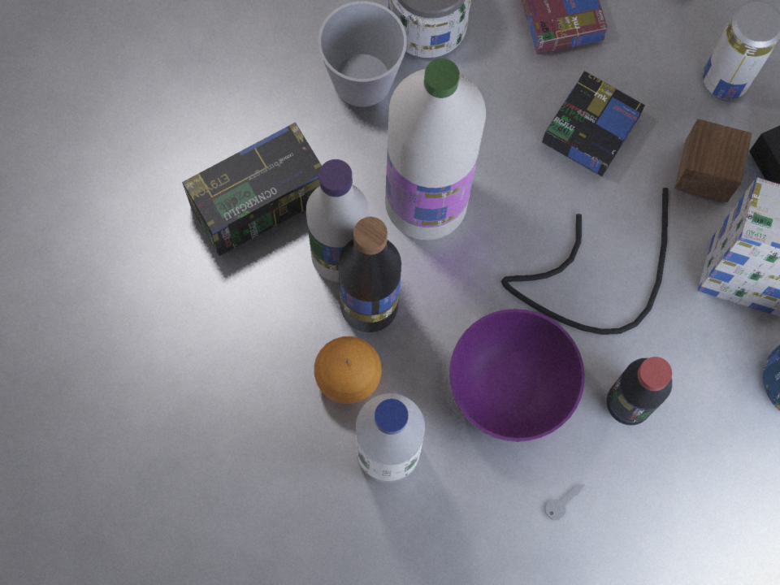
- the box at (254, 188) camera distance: 1.41 meters
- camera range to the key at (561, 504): 1.40 meters
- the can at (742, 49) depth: 1.42 meters
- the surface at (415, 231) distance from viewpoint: 1.46 meters
